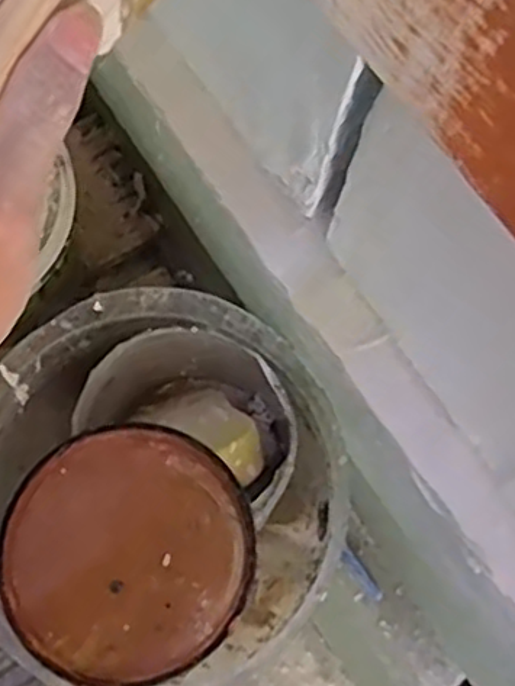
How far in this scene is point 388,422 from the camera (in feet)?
1.47

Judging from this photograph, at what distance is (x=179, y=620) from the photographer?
0.47m

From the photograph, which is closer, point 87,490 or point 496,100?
point 496,100

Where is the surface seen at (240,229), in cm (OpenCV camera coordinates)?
(-1.1, -6.7, 48.7)

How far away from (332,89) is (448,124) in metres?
0.14

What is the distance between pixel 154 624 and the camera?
0.47 m

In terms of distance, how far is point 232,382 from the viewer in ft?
2.11

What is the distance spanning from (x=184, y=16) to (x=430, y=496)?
310mm

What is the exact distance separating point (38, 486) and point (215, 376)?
0.18 m

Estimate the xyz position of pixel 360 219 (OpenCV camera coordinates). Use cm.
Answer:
(5.0, -6.2, 41.9)

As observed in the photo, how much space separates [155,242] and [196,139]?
0.27 m

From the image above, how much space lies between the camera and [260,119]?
1.514 feet

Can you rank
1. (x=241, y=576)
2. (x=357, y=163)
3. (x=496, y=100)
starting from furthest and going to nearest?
(x=241, y=576)
(x=357, y=163)
(x=496, y=100)

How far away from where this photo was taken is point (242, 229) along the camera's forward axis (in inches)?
19.11

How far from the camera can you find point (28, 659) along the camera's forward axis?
0.46m

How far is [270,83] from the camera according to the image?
437mm

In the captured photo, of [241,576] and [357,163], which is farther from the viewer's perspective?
[241,576]

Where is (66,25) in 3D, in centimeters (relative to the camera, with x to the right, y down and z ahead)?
(-5.1, -8.5, 21.5)

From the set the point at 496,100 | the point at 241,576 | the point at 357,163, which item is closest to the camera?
the point at 496,100

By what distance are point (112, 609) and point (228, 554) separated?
0.07m

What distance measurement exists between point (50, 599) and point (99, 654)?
43 mm

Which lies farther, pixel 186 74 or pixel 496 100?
pixel 186 74

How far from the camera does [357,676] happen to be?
3.679 feet
